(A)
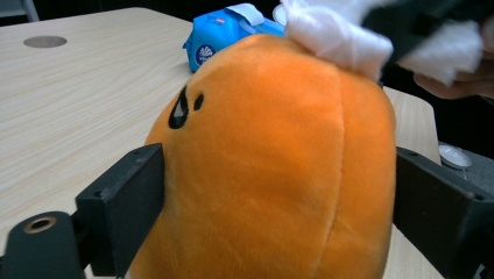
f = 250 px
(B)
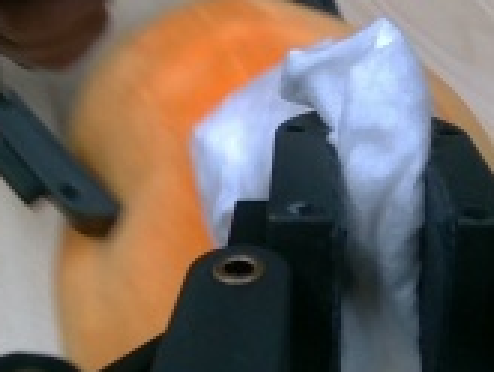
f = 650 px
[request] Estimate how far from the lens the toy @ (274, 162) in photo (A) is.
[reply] 6.6 centimeters.
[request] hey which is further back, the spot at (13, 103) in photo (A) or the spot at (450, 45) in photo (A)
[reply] The spot at (13, 103) in photo (A).
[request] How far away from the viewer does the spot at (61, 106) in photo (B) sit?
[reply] 29.2 centimeters.
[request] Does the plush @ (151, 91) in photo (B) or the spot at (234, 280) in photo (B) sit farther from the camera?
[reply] The plush @ (151, 91) in photo (B).
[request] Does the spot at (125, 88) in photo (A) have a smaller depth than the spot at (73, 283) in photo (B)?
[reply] Nope.
